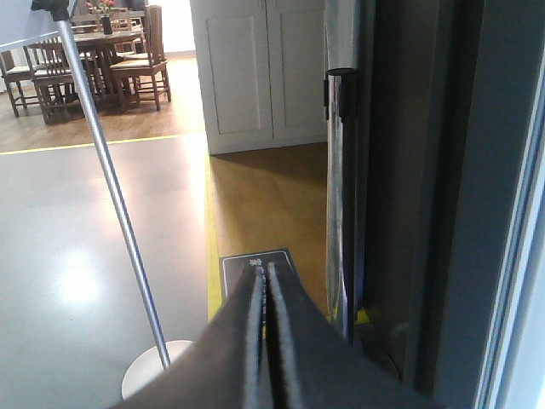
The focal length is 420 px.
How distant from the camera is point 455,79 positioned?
29.9 cm

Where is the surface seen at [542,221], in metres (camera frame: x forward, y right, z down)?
(0.271, 0.180, 0.023)

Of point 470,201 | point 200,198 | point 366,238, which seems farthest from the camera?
point 200,198

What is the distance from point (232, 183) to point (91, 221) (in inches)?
31.02

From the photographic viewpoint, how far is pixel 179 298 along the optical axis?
1564mm

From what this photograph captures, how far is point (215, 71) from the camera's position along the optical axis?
274.2 centimetres

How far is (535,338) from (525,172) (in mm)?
123

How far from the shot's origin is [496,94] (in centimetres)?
26.5

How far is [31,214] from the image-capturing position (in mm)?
2322

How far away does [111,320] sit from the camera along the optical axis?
147.7 cm

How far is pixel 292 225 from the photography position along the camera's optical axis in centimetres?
198.7

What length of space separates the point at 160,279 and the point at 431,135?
1518 millimetres

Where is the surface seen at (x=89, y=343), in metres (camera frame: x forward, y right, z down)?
(1.381, -0.557, 0.516)

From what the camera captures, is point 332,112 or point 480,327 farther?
point 332,112

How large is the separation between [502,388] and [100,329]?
1375 mm

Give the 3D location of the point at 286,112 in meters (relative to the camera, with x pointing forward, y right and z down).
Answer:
(2.945, 0.177, -0.509)

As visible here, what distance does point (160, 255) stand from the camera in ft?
6.06

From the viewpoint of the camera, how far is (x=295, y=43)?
9.035 ft

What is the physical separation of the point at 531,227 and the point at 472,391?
15.6 centimetres

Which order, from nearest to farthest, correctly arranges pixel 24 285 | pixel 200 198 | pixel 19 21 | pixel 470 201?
pixel 470 201 < pixel 19 21 < pixel 24 285 < pixel 200 198

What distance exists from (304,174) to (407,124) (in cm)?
159.9

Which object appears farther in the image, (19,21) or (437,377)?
(19,21)

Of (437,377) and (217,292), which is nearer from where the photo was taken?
(437,377)
